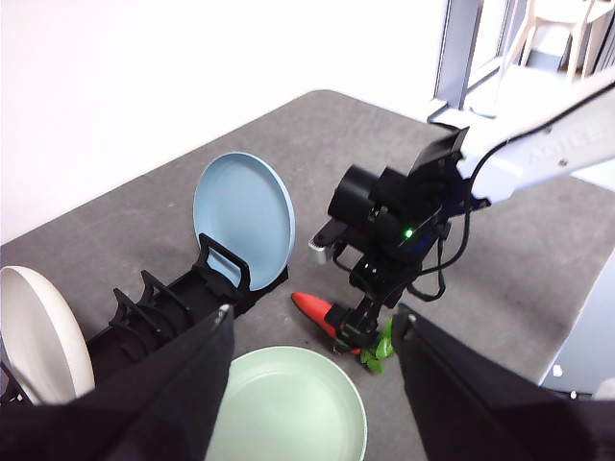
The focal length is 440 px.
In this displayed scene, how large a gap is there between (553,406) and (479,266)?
0.678m

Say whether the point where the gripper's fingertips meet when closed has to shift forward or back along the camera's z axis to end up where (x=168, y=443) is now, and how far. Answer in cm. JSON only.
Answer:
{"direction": "back", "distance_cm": 4.6}

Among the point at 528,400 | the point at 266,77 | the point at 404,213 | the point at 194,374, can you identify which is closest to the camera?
the point at 528,400

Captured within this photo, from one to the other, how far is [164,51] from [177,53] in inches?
1.12

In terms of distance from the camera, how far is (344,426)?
1.647 ft

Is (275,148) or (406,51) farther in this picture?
(406,51)

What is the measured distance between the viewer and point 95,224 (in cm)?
79.2

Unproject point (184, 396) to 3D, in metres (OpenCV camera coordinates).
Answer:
(-0.028, 0.035, 0.093)

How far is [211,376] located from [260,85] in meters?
1.051

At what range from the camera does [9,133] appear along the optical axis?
2.273 feet

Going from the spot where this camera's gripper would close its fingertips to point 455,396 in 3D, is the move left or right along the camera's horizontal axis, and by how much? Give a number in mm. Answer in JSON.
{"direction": "right", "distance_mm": 29}

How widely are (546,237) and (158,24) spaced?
2.571 ft

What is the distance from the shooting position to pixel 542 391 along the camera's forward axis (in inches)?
3.27

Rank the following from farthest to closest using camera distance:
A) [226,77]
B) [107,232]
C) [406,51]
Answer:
[406,51]
[226,77]
[107,232]

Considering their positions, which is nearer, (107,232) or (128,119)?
(107,232)

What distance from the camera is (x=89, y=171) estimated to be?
828mm

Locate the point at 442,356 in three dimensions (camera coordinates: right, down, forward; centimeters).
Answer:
(2.8, 2.8, 9.6)

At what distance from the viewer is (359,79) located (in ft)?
4.620

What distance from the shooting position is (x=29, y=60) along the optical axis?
2.196ft

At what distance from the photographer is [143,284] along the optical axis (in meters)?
0.682

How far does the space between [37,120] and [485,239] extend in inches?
30.28

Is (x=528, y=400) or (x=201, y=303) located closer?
(x=528, y=400)

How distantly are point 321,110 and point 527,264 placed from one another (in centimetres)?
63.7

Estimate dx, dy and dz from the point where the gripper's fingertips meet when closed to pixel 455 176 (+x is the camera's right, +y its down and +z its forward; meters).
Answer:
(0.127, -0.076, 0.260)

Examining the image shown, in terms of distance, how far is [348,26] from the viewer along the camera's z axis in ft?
4.042

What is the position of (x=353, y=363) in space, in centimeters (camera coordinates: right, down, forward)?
(5.1, 17.4, 57.4)

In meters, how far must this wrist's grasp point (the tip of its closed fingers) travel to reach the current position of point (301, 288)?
0.546
